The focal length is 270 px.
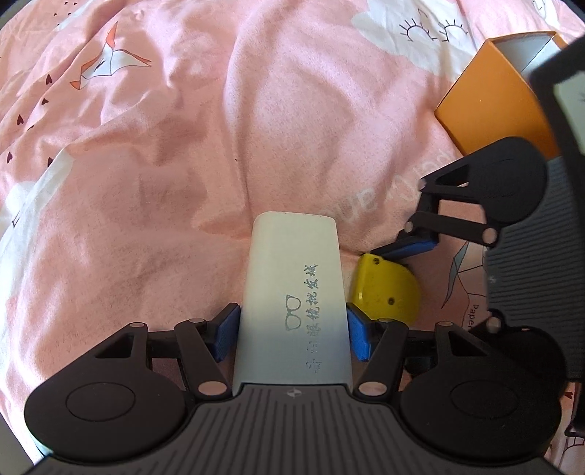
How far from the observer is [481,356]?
0.07m

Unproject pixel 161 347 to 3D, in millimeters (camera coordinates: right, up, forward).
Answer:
(-49, -38, 88)

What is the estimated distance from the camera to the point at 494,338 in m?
0.09

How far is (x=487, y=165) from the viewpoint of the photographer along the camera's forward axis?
104mm

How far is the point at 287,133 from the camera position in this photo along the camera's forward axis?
7.60 inches

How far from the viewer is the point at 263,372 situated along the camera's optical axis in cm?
11.5

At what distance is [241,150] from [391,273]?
13.7cm

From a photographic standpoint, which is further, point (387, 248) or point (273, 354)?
point (387, 248)

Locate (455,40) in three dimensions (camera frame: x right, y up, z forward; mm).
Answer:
(215, 273, 239)

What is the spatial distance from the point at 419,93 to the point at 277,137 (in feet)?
0.47

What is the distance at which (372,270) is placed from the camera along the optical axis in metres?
0.18

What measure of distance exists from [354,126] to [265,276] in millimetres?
143

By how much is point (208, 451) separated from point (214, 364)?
3.4 cm

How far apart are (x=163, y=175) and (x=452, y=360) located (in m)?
0.19

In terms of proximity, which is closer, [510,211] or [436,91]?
[510,211]

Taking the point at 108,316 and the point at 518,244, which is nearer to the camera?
the point at 518,244

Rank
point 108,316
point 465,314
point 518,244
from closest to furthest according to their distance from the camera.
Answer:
point 518,244 < point 108,316 < point 465,314

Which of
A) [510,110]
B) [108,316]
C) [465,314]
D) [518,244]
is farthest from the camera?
[465,314]

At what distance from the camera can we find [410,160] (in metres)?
0.20

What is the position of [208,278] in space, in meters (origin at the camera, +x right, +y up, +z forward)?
(-0.050, -0.020, 0.156)

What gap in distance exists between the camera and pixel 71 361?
0.294ft

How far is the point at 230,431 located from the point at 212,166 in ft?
0.60

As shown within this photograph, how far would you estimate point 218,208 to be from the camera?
0.614 ft
